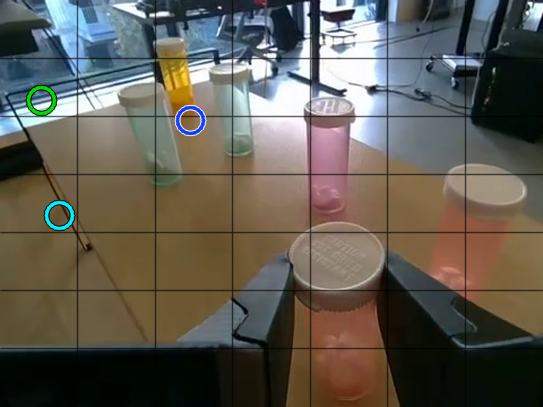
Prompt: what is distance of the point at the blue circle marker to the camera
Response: Estimated at 33.3 cm.

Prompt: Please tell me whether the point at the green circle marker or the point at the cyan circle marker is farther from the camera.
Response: That would be the point at the green circle marker.

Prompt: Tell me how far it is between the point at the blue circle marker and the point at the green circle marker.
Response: Approximately 341.0 cm.

